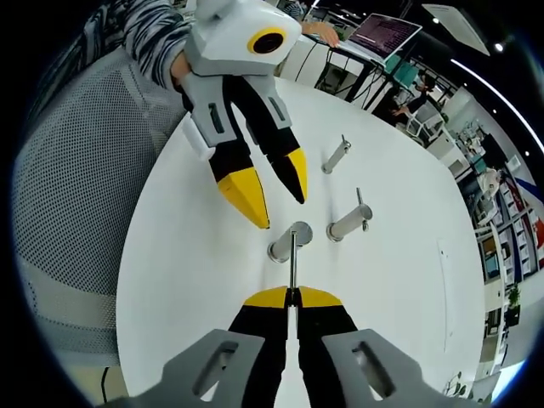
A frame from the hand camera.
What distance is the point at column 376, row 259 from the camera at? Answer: 22.8 cm
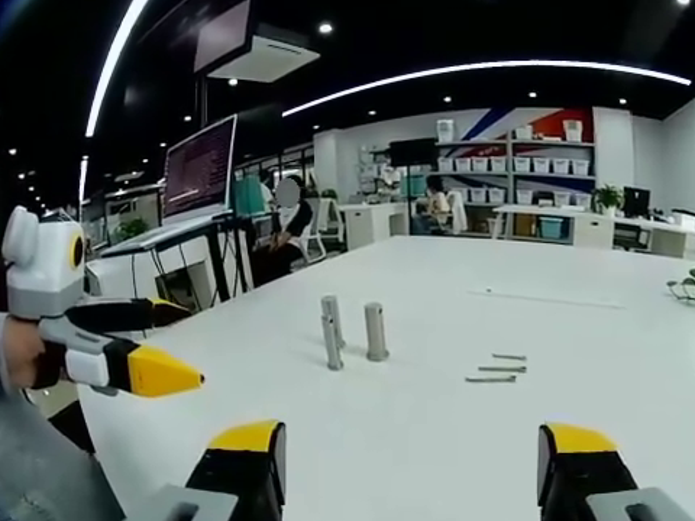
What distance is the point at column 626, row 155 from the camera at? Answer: 326.9 cm
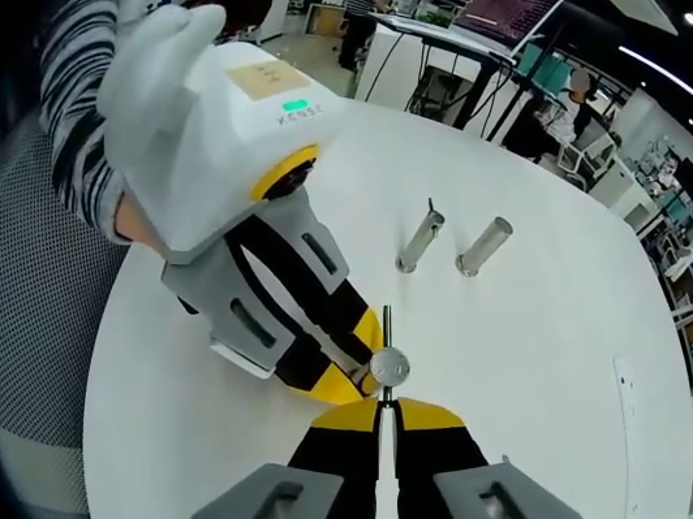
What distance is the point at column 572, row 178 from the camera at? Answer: 244.5 cm
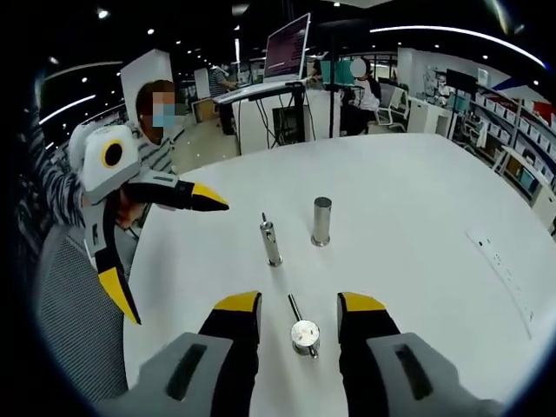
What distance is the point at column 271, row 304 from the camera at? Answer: 18.1 cm
